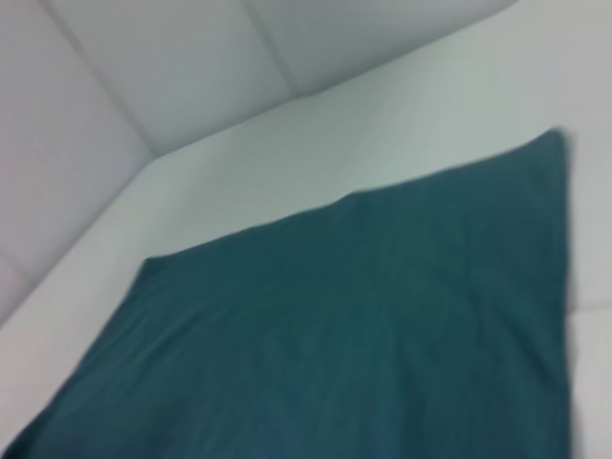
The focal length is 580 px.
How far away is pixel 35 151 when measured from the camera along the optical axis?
102.0 cm

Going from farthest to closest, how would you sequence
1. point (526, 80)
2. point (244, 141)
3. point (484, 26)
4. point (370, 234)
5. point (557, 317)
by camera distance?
1. point (244, 141)
2. point (484, 26)
3. point (526, 80)
4. point (370, 234)
5. point (557, 317)

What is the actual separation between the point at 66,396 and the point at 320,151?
0.420 meters

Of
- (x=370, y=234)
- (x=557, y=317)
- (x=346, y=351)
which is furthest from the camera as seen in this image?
(x=370, y=234)

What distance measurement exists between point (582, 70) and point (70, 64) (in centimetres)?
89.6

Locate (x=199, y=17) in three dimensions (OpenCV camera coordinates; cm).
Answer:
(-18.7, -35.8, 97.5)

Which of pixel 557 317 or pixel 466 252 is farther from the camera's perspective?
pixel 466 252

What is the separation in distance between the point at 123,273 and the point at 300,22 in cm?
47.3

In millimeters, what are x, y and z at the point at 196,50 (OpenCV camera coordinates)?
(-201, -319, 1021)

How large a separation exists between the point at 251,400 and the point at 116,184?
0.814 m

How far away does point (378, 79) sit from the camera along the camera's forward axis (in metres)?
0.872

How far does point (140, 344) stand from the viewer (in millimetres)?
614

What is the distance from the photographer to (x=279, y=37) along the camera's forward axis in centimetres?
95.1

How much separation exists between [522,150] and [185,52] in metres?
0.697

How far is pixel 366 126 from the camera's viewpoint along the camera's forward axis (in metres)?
0.755

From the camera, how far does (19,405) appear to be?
657 millimetres

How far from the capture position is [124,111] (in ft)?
3.876

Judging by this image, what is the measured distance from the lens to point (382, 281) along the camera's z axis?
47.7 centimetres

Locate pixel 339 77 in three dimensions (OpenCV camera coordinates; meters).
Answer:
(0.047, -0.255, 0.961)

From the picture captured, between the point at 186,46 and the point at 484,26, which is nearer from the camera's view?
the point at 484,26

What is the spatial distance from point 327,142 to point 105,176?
1.794ft

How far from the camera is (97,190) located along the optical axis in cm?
111.6
